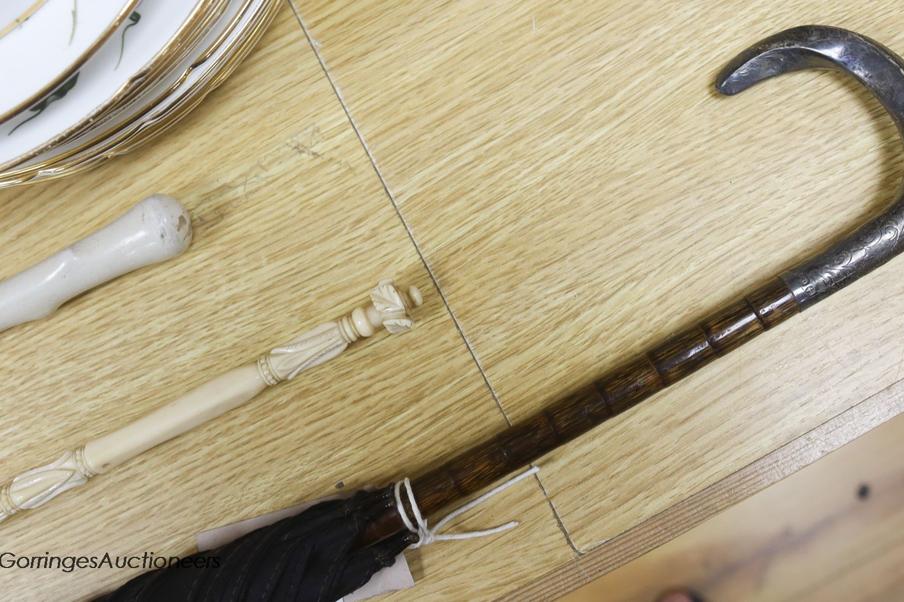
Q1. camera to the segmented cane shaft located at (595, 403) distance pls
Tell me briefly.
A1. About 33.9 cm.

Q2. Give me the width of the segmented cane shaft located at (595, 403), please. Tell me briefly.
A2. It's about 1.3 cm across.

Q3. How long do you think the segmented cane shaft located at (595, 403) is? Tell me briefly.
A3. About 17.0 cm, I think.

